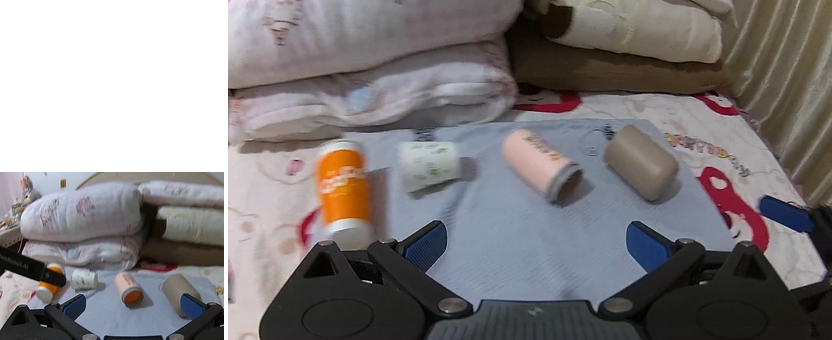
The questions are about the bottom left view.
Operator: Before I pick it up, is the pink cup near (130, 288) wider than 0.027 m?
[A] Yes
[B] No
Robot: A
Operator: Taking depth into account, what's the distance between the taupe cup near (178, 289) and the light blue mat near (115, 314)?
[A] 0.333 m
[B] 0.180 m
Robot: B
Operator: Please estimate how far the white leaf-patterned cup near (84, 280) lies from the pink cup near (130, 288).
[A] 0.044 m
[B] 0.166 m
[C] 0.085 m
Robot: B
